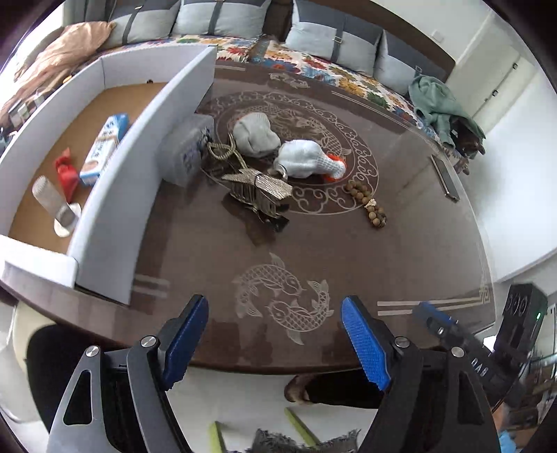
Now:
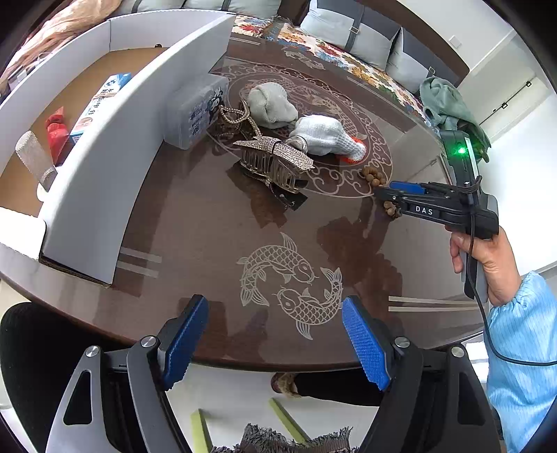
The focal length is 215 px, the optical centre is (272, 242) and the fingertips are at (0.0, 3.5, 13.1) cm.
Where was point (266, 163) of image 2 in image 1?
[251, 193]
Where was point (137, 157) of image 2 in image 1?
[142, 197]
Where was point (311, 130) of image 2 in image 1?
[291, 156]
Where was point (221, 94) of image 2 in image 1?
[208, 132]
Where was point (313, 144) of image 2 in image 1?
[295, 169]
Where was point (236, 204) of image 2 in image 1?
[231, 230]
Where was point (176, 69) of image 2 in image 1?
[167, 113]
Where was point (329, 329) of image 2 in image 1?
[319, 335]
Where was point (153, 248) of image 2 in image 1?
[161, 273]
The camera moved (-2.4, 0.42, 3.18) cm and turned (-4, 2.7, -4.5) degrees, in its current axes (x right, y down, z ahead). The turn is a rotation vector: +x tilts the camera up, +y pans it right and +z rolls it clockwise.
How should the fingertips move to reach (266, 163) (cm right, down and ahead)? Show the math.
In image 1: (251, 193)
Lens distortion: small
Without the rotation = (251, 193) rotated by (4, -2.7, 4.5) degrees = (245, 175)
Disparity in x = 245 − 266 = -21 px
Pixels from centre = 245 − 272 = -27 px
Depth = (focal length × move right − pixels from centre × move ahead) ÷ disparity = (215 × (-2.4) − (-27) × 3.18) ÷ (-21) = (-516 − (-85.86)) ÷ (-21) = -430.14 ÷ (-21) = 20.5 cm
Right of the camera ≈ -0.6 cm
Down from the camera ≈ -7.9 cm
Offset = (right, down, depth) − fingertips = (-0.6, -7.9, 20.5) − (0.0, 3.5, 13.1) = (-0.6, -11.4, 7.4) cm
Between the fingers? no
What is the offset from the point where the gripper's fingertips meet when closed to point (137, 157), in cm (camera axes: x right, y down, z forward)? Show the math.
In image 1: (142, 197)
Lens distortion: too large to triangulate
Estimated depth ≈ 15.7 cm
Right of the camera ≈ -12.4 cm
Down from the camera ≈ -7.7 cm
Offset = (right, down, depth) − fingertips = (-12.4, -7.7, 15.7) − (0.0, 3.5, 13.1) = (-12.4, -11.2, 2.6) cm
Between the fingers? no
